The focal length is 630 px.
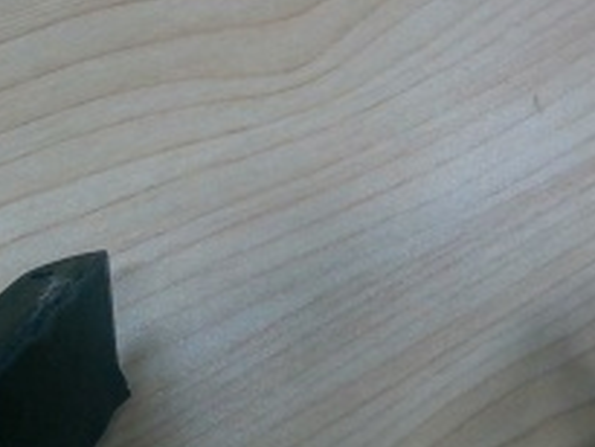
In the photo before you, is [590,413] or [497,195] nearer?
[590,413]

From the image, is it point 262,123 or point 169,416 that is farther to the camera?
point 262,123

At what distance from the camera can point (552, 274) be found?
0.362 ft

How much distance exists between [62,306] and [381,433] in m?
0.052

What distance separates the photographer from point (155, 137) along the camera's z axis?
127 mm

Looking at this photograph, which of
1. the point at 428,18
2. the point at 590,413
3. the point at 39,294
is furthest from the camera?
the point at 428,18

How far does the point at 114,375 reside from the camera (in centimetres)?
9.7

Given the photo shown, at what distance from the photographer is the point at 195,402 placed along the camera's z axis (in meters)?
0.099

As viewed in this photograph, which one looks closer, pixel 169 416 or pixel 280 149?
pixel 169 416

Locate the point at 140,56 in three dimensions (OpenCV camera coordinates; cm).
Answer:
(-3.3, -3.5, 13.8)

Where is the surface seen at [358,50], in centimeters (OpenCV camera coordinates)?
(1.3, -3.7, 13.9)

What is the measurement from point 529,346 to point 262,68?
0.078m

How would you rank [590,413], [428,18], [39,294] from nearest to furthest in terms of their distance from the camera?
[39,294] → [590,413] → [428,18]

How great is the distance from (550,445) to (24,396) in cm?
7.6

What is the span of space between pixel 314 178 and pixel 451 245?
0.028 m

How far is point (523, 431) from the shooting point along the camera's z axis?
96 mm

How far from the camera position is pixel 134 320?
0.107m

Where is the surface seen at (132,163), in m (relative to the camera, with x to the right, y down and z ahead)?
(-0.032, -0.011, 0.123)

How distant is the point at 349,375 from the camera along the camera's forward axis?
0.332ft

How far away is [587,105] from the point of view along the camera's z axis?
13.0 centimetres

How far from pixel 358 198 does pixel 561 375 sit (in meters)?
0.047

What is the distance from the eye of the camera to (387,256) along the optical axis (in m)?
0.112
